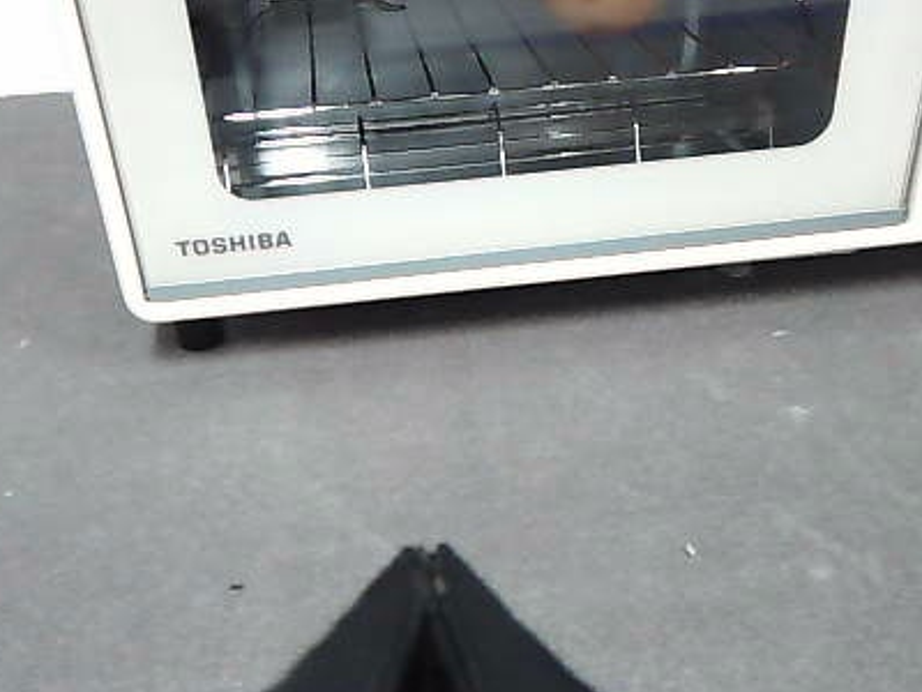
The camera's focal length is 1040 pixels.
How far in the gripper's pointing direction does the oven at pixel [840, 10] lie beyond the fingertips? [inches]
~11.0 inches
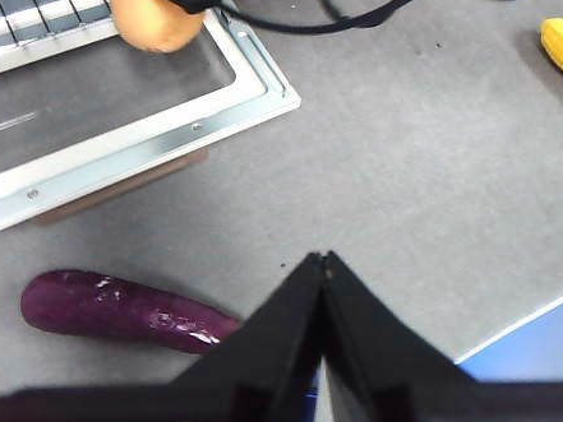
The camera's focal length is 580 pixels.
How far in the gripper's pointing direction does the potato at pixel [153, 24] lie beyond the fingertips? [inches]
~10.7 inches
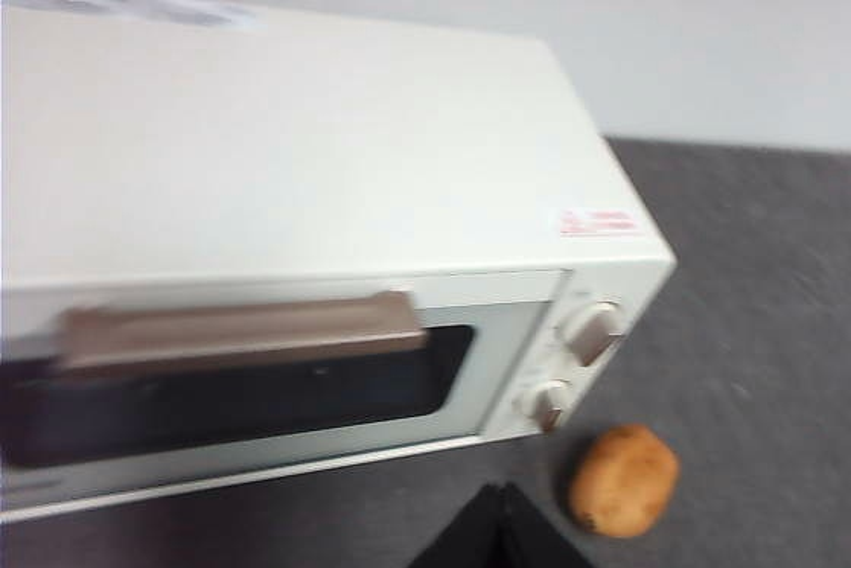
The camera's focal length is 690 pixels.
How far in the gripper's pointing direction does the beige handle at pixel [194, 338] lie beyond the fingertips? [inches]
~5.9 inches
